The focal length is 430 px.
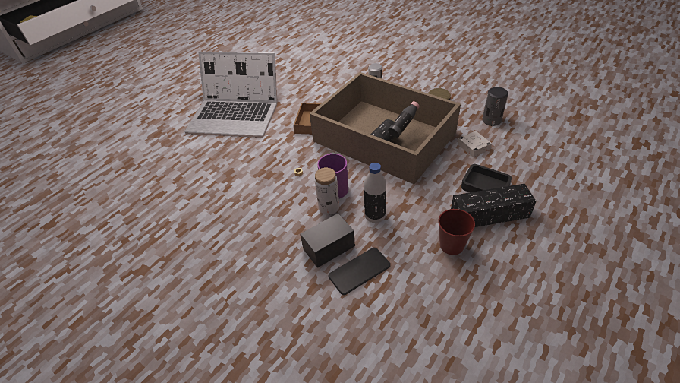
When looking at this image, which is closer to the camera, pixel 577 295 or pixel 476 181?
pixel 577 295

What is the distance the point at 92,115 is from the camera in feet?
5.658

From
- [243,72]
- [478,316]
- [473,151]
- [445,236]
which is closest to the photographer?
[478,316]

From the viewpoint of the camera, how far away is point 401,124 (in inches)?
55.52

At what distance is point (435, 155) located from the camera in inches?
55.55

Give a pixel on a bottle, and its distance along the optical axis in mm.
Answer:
(404, 119), 1416 mm

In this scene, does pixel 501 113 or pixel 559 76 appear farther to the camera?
pixel 559 76

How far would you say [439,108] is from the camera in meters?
1.471

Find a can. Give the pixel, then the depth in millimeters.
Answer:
[495, 106], 1460 millimeters

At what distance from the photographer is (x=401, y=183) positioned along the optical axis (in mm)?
1354

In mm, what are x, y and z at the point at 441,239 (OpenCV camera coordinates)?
(266, 126, 1137)

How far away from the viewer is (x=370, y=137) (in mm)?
1333

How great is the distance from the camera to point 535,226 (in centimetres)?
120.7

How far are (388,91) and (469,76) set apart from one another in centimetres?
41.2

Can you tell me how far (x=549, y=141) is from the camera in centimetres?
144.8

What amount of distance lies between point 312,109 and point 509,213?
812 millimetres

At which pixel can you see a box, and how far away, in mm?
(328,240), 1128 mm

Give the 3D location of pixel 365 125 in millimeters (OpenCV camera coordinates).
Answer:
(92, -237, 1564)

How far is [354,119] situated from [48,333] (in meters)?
1.117

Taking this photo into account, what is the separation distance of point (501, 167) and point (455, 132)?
0.212 metres
